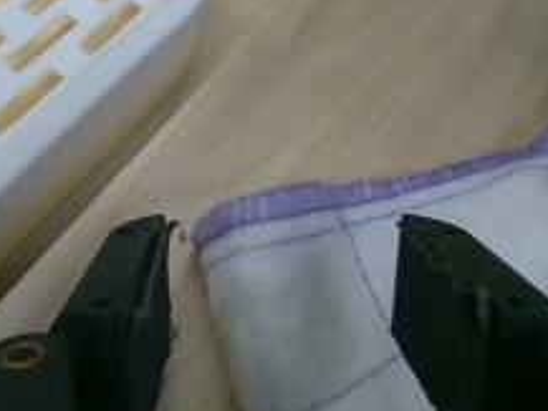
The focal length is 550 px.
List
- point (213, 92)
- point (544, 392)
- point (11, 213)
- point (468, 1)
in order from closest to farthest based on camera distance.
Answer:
point (544, 392) → point (11, 213) → point (213, 92) → point (468, 1)

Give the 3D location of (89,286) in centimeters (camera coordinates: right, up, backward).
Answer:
(-2.6, -1.1, -7.6)

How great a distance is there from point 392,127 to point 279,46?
43 mm

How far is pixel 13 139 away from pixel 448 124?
0.126 m

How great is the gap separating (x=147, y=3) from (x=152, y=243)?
0.083 m

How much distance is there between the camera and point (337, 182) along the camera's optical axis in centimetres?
15.2

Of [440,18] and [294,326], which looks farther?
[440,18]

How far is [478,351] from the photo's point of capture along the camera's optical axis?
0.071m

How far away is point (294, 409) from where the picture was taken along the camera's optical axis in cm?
11.4

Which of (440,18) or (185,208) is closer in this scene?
(185,208)

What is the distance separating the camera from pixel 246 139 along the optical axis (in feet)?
0.496

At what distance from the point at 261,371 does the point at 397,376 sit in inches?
1.11

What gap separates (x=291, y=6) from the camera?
0.180 metres

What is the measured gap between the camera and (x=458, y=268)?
0.262ft

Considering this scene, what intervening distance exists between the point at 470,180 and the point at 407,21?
65 mm

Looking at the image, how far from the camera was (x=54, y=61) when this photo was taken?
13.1cm

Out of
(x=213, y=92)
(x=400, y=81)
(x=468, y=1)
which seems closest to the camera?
(x=213, y=92)

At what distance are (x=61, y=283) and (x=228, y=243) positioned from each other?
0.039 metres

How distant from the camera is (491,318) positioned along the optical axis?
0.232ft

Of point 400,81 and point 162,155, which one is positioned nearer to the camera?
point 162,155

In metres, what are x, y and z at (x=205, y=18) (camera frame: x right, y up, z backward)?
(-0.021, 0.057, -0.167)

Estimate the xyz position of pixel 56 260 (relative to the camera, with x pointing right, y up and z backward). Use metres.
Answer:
(-0.050, -0.013, -0.122)

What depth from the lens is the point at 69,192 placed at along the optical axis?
5.10 inches
